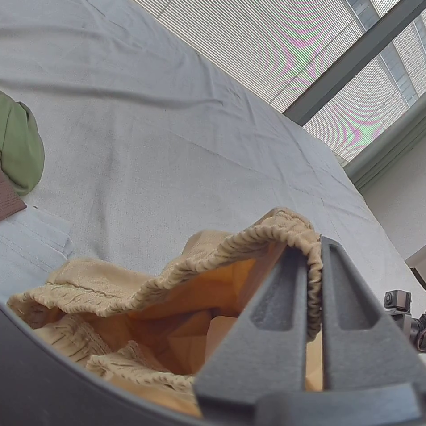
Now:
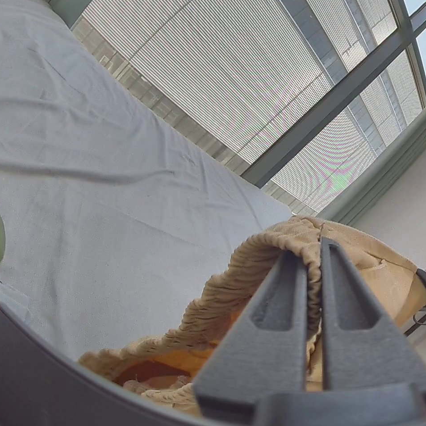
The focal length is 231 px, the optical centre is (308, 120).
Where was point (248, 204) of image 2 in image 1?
[293, 139]
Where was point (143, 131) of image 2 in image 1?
[188, 64]
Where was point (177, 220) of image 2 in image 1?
[230, 145]
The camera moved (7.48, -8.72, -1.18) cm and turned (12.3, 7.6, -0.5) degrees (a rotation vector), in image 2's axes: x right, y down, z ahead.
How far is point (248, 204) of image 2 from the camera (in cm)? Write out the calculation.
In image 1: (293, 139)
Lens distortion: too large to triangulate
Depth ≈ 110.4 cm
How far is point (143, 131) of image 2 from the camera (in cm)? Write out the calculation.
In image 1: (188, 64)
Lens distortion: too large to triangulate
Depth ≈ 75.5 cm
